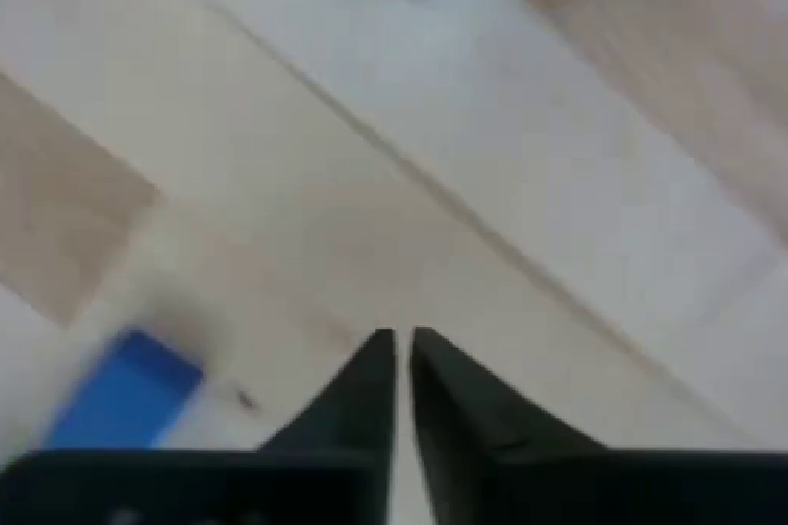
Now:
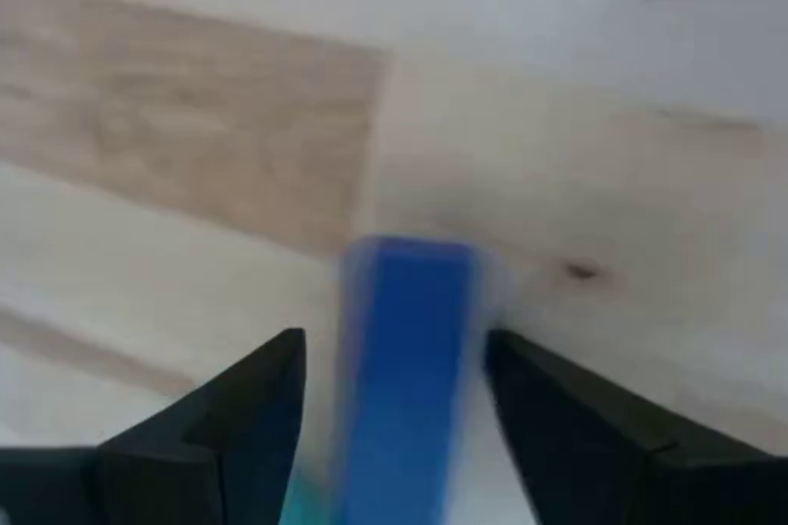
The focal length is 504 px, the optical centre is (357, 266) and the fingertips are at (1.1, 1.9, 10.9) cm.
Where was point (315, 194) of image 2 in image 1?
[68, 269]
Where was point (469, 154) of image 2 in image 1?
[199, 289]
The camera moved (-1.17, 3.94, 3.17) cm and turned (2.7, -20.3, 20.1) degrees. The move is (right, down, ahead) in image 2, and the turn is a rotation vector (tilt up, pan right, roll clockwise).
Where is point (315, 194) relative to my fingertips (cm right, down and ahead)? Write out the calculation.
In image 1: (68, 269)
Lens distortion: small
Corrected for the turn = (68, 269) rotated by (-2.7, 20.3, -20.1) degrees = (288, 350)
Disparity in y = 350 - 194 = 156 px
Pixels from centre = 350 - 266 = 84 px
Depth = (focal length * move down - pixels from centre * move ahead) / disparity = (504 * 3.94 - 84 * 3.17) / 156 = (1985.76 - 266.28) / 156 = 1719.48 / 156 = 11.0 cm
Right of the camera = (x - centre x) * depth / focal length = (315 - 357) * 11.0 / 504 = -0.9 cm
Down from the camera = (y - centre y) * depth / focal length = (194 - 266) * 11.0 / 504 = -1.6 cm
From the fingertips = (right, down, depth) - fingertips = (-0.9, -1.6, 11.0) - (1.1, 1.9, 10.9) = (-2.0, -3.5, 0.1) cm
Between the fingers? no
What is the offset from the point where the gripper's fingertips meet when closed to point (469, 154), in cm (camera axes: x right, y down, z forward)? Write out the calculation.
In image 1: (199, 289)
Lens distortion: small
Corrected for the turn = (199, 289) rotated by (-2.7, 20.3, -20.1) degrees = (400, 332)
Disparity in y = 332 - 154 = 178 px
Pixels from centre = 332 - 266 = 66 px
Depth = (focal length * move down - pixels from centre * move ahead) / disparity = (504 * 3.94 - 66 * 3.17) / 178 = (1985.76 - 209.22) / 178 = 1776.54 / 178 = 10.0 cm
Right of the camera = (x - centre x) * depth / focal length = (469 - 357) * 10.0 / 504 = 2.2 cm
Down from the camera = (y - centre y) * depth / focal length = (154 - 266) * 10.0 / 504 = -2.2 cm
From the fingertips = (right, down, depth) - fingertips = (2.2, -2.2, 10.0) - (1.1, 1.9, 10.9) = (1.1, -4.1, -0.9) cm
Between the fingers? no
